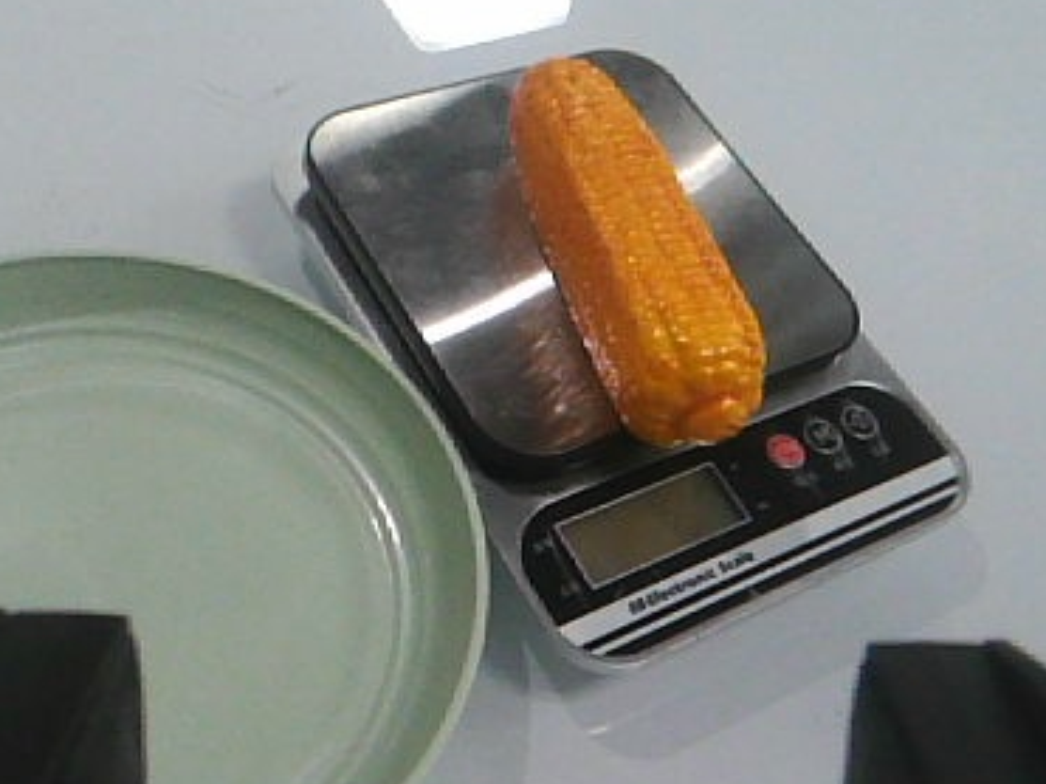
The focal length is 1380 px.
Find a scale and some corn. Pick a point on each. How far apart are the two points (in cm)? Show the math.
Scale: at (638, 545), depth: about 37.6 cm
Corn: at (649, 289), depth: about 36.1 cm
Gap across the image: about 6.9 cm
Depth gap = 37.6 - 36.1 = 1.5 cm
Total distance = sqrt(gap across the image^2 + depth gap^2) = sqrt(6.9^2 + 1.5^2) = 7.1 cm
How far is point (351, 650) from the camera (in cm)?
35.9
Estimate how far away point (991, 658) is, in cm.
10.4
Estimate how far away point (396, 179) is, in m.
0.422
